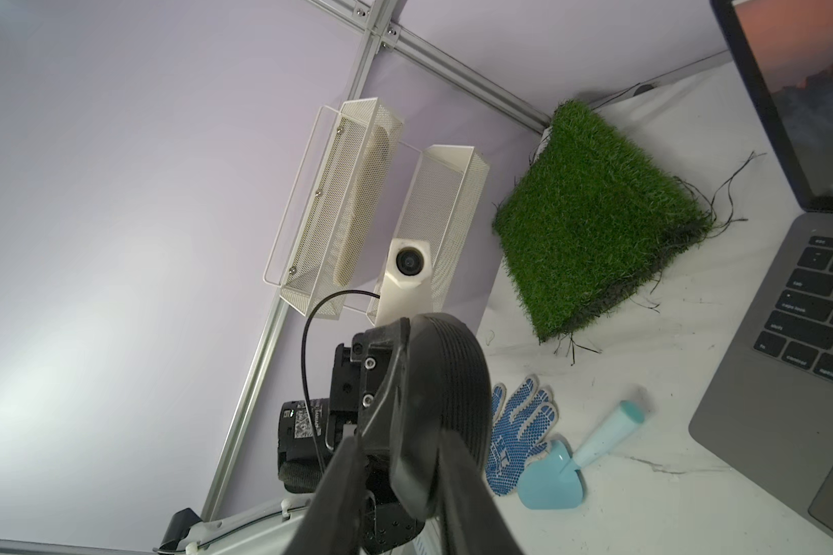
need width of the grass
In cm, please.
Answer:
28.2 centimeters.
